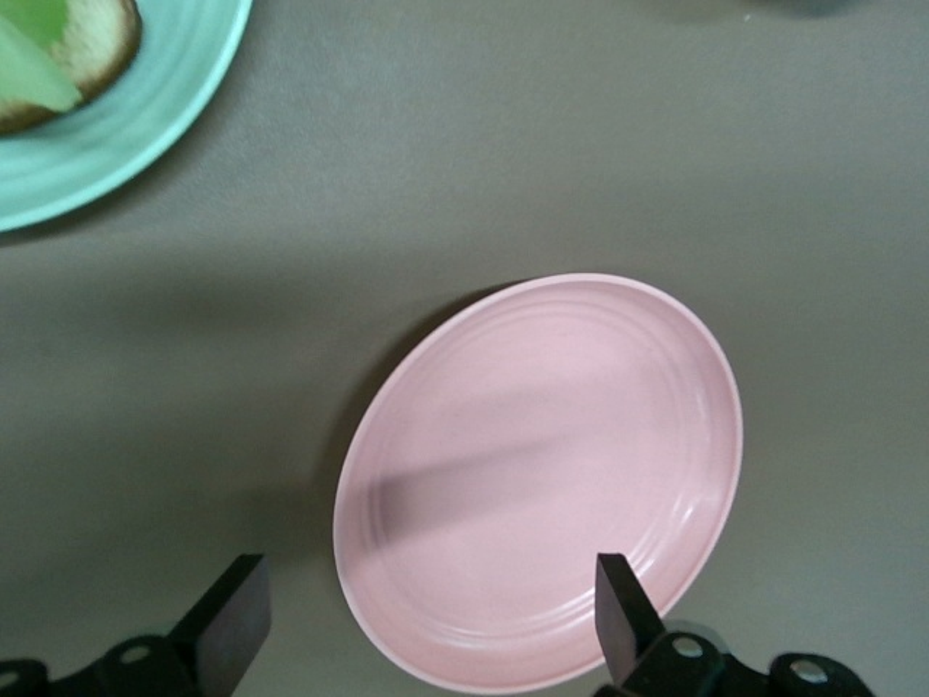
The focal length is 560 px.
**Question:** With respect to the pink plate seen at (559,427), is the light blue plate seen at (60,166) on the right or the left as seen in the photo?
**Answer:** left

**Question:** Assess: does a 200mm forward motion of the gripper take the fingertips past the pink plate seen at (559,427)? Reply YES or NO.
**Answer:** YES.

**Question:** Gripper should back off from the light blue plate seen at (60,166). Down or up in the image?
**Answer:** down

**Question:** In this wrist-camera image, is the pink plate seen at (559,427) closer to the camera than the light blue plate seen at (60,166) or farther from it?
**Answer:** farther

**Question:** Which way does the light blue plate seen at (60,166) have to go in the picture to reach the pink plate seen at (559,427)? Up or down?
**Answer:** down

